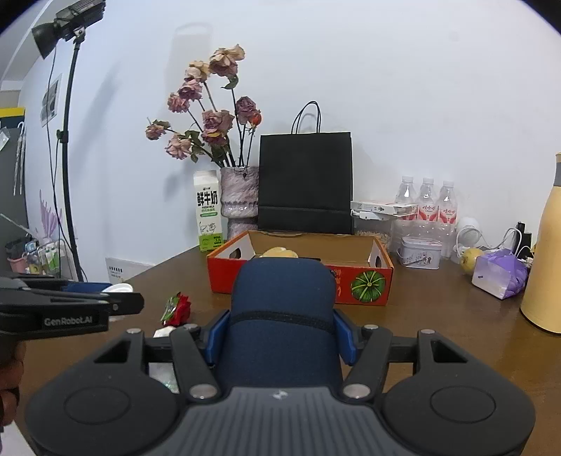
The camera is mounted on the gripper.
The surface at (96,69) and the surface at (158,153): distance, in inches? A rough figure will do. 33 inches
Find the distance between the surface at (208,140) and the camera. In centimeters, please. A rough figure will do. 62 centimeters
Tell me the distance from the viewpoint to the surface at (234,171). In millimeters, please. 697 millimeters
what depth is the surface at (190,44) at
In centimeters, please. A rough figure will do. 74 centimeters
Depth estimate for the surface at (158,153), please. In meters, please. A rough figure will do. 0.91 meters
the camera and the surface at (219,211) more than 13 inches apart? yes
